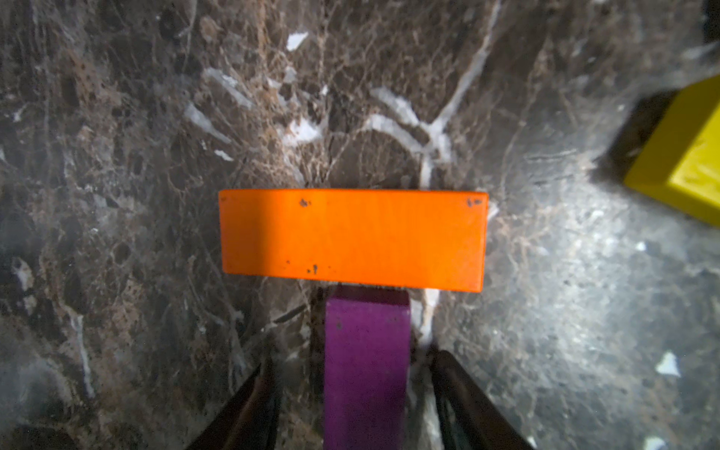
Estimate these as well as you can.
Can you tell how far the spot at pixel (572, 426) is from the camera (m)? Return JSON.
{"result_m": 0.094}
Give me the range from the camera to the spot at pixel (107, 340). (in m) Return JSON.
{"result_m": 0.123}
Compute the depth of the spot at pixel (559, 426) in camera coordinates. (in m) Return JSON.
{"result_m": 0.095}
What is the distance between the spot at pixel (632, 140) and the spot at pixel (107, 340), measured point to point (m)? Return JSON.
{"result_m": 0.226}
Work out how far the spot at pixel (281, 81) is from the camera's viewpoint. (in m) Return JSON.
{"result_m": 0.093}
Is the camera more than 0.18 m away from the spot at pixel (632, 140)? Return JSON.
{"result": false}
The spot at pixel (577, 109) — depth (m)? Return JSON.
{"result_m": 0.081}
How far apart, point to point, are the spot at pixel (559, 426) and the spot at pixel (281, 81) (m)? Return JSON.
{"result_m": 0.155}
